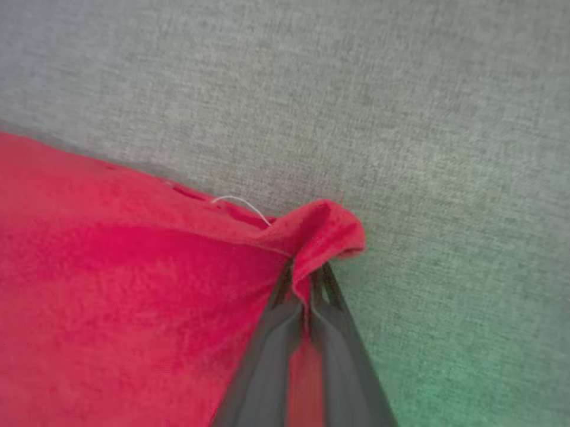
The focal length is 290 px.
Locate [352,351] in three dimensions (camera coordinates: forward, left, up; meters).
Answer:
(0.062, -0.014, -0.030)

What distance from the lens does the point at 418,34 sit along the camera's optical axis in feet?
0.306

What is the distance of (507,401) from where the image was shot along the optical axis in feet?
0.282

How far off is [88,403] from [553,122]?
184mm

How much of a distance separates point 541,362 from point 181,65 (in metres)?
0.155

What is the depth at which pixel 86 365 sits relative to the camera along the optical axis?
0.348 feet

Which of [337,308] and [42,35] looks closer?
[337,308]

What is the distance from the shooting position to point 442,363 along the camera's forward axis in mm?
89

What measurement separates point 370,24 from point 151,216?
0.320ft

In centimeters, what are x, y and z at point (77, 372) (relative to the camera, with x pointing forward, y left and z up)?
(10.7, 7.5, -5.7)

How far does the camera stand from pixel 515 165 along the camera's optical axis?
0.282 feet

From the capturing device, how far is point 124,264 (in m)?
0.104

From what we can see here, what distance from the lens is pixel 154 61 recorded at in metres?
0.108

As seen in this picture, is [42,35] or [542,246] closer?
[542,246]

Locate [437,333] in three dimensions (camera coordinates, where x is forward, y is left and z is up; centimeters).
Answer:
(8.9, -4.8, -3.8)

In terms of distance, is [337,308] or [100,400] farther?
[100,400]

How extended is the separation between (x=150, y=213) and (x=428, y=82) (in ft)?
0.331

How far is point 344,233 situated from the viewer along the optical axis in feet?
0.286

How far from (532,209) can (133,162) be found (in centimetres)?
13.4

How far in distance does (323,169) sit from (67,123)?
99 millimetres

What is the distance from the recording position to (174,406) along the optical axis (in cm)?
10.1
